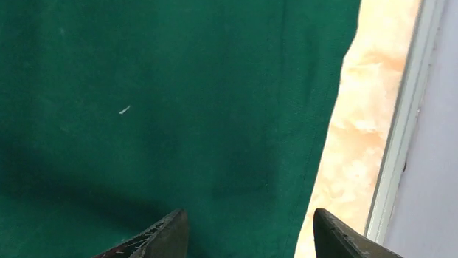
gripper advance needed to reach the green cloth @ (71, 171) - 1.4 cm
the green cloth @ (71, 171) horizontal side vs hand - left
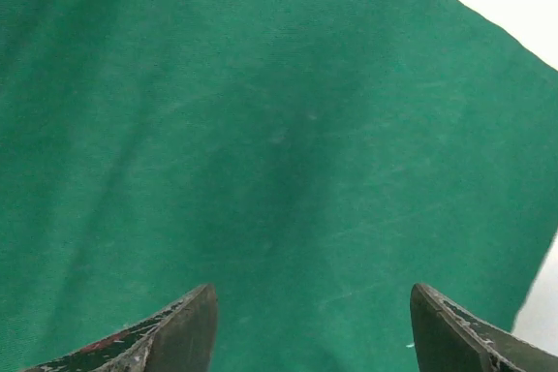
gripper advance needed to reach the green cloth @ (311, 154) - 9.6 cm
